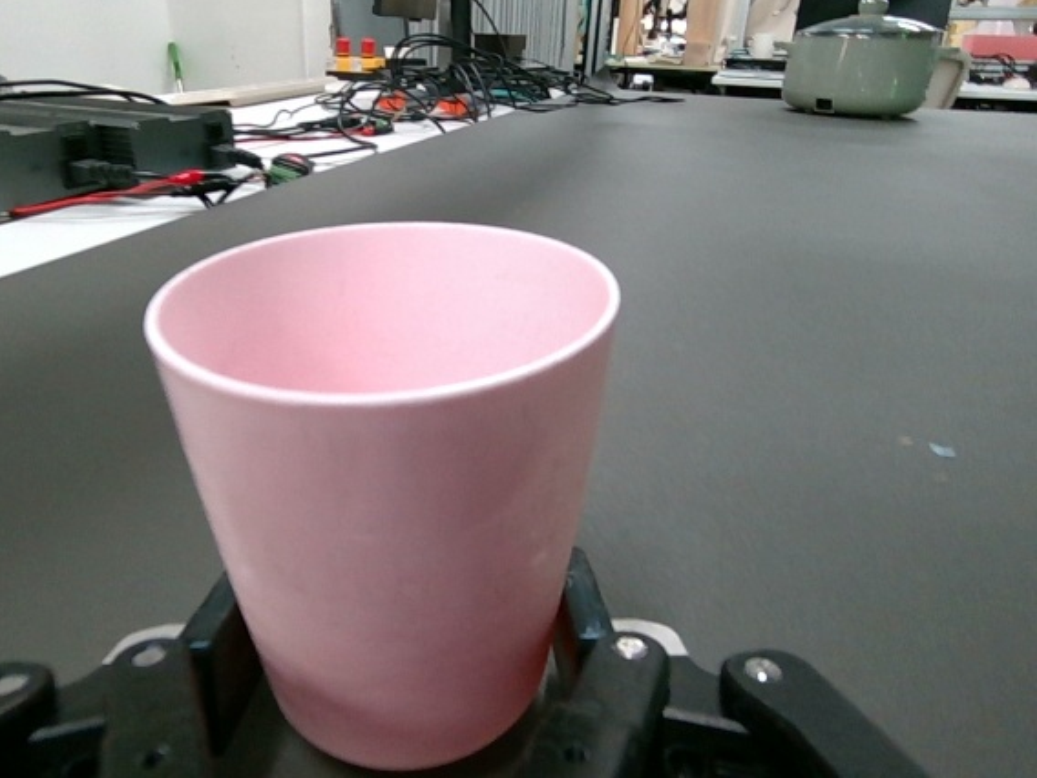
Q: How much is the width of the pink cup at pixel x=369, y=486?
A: About 58 millimetres
